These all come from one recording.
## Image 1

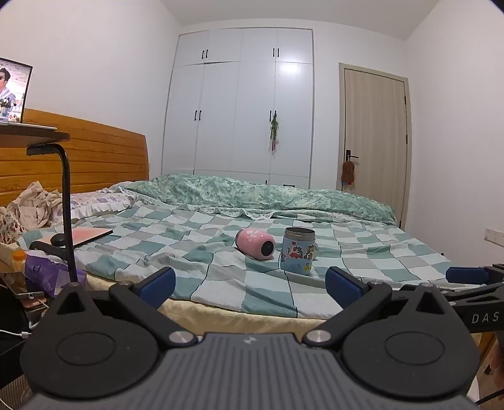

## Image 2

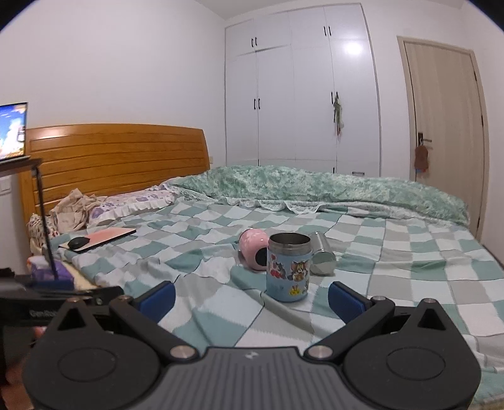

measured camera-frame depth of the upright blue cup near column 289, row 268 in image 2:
1.3 feet
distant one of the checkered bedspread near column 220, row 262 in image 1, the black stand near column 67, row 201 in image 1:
the checkered bedspread
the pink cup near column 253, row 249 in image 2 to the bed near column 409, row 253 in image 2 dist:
1.5 feet
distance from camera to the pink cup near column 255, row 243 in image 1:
2.1 feet
